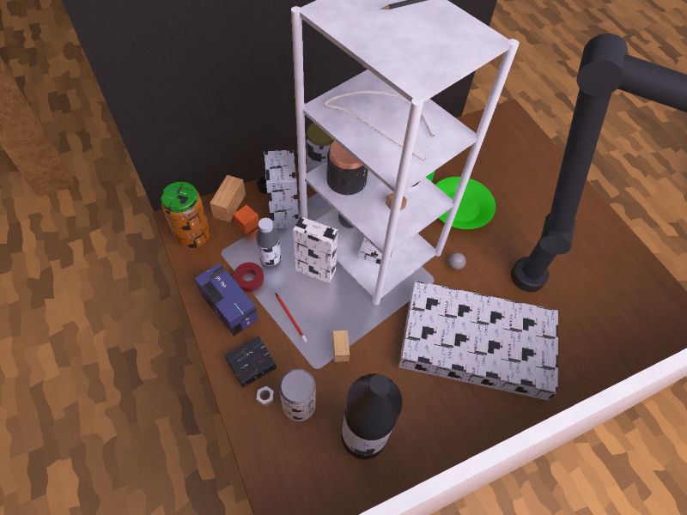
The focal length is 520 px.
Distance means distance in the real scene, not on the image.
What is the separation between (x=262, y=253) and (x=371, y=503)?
55.5 centimetres

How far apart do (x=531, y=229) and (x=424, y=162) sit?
54.3 cm

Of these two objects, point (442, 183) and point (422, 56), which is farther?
point (442, 183)

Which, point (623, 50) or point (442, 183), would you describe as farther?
point (442, 183)

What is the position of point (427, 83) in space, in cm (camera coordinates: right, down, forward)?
(11.4, -23.7, 71.5)

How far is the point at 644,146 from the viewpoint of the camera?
2.419 meters

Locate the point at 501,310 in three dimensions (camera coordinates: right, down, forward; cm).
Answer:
(33.8, 11.3, 112.4)

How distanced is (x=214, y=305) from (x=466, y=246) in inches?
24.03

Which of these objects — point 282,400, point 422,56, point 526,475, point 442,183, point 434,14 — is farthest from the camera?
point 526,475

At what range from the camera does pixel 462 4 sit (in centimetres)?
146.9

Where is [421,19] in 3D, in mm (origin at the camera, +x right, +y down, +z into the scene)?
(117, -360, 792)

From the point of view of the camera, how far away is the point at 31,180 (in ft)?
6.699

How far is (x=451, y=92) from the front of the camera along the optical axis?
5.752 ft

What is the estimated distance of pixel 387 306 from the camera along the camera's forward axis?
1.179 m

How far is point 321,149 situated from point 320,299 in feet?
1.189

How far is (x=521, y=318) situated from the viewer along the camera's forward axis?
1115 mm

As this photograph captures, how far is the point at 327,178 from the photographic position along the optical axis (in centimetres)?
108.3

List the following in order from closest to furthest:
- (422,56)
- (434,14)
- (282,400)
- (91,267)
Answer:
(422,56) < (434,14) < (282,400) < (91,267)

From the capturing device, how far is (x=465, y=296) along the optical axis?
1.138m

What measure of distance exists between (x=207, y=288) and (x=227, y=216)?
0.229 m

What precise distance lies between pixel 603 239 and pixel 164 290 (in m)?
1.450

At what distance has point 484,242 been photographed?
4.216 feet
